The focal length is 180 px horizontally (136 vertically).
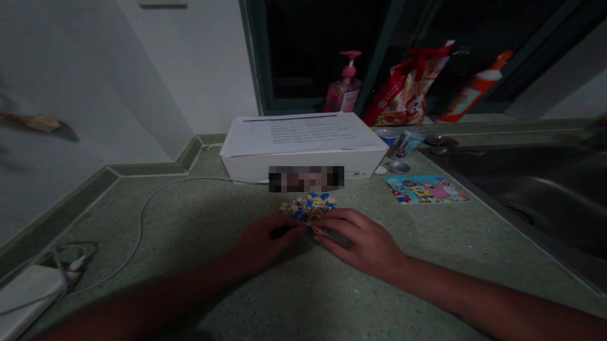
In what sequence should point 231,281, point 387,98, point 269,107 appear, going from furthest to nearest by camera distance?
point 269,107, point 387,98, point 231,281

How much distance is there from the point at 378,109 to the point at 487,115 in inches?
18.01

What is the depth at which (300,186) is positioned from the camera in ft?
1.329

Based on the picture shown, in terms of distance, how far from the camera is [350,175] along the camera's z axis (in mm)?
446

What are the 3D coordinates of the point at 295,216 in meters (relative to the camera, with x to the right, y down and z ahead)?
(-0.018, 0.123, 0.363)

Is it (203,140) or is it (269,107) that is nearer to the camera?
(203,140)

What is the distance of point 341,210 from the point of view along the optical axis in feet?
0.916

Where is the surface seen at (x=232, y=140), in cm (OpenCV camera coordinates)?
(-15.9, -8.9, 38.2)

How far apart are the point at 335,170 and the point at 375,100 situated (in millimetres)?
379

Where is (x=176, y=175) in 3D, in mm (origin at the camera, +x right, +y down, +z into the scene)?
(-342, 17, 443)

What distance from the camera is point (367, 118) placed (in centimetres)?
62.7

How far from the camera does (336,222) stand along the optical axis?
0.866 ft

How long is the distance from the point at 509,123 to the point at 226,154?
0.992 m

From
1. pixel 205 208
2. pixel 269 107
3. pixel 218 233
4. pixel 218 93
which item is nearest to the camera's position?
pixel 218 233

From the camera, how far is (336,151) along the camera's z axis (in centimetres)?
37.3

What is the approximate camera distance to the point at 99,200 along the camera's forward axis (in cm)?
37.6

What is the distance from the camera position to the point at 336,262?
304 mm

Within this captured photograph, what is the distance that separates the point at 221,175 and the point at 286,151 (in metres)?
0.219

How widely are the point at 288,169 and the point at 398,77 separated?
0.471 m

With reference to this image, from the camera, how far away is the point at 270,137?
397 millimetres

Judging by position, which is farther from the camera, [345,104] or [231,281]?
[345,104]

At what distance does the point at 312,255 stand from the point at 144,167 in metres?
0.483

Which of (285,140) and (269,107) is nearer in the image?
(285,140)
